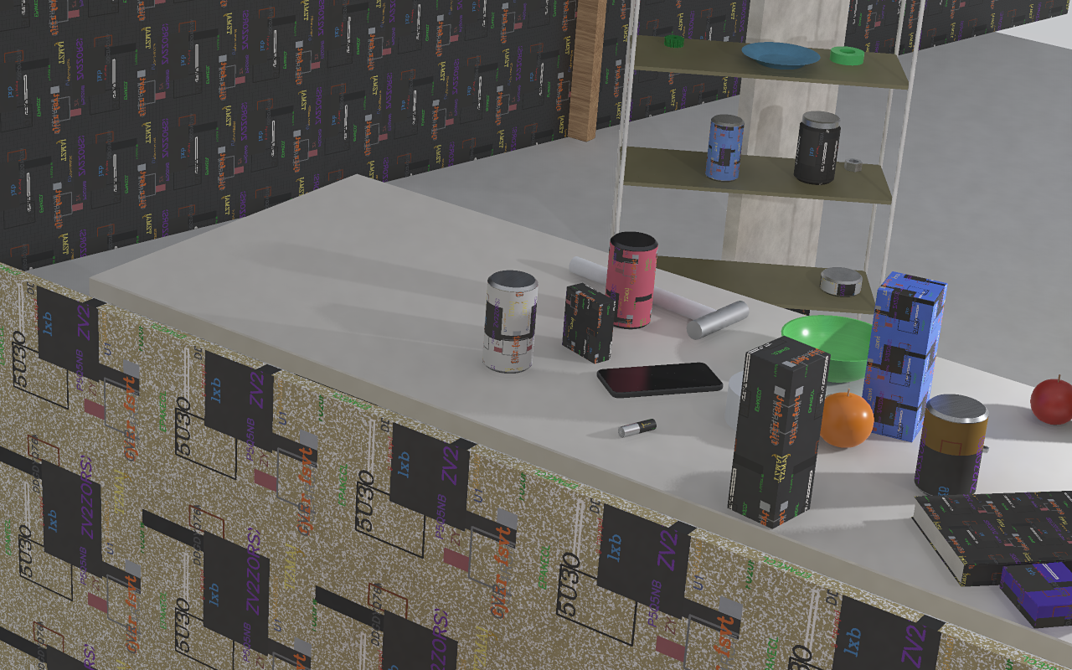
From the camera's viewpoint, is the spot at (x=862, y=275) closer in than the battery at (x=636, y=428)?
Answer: No.
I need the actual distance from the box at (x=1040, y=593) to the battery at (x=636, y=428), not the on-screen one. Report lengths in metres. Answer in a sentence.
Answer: My estimate is 0.56 metres.
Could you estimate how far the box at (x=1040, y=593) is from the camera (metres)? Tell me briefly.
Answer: Depth: 2.32 metres.
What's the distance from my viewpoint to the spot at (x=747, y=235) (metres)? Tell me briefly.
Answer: Roughly 4.56 metres.
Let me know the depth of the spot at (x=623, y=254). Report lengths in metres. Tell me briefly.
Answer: About 2.92 metres.
